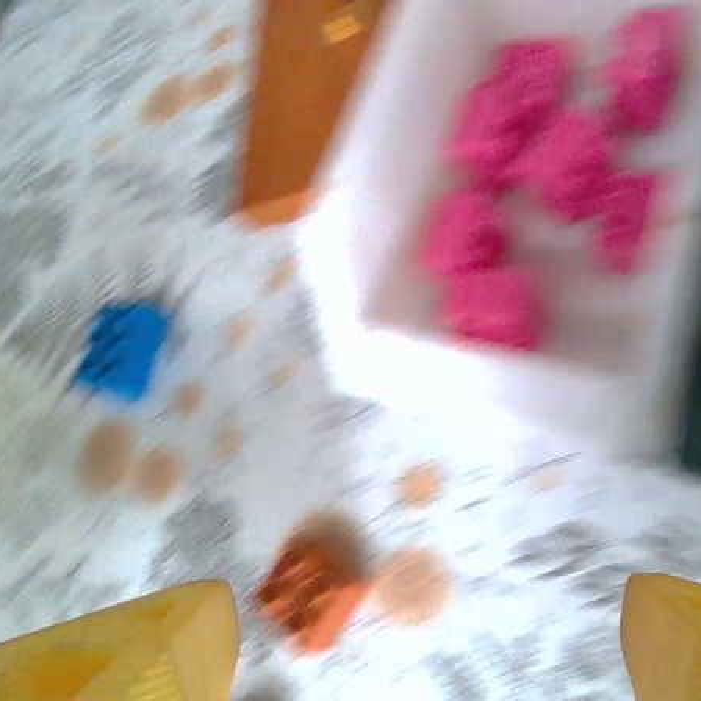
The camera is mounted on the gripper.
Turned upside down, would this picture show the orange-brown lego at (x=312, y=595) on the gripper's right?
yes
If the gripper must move toward the orange-brown lego at (x=312, y=595), should it shift left or right in the camera image?
left
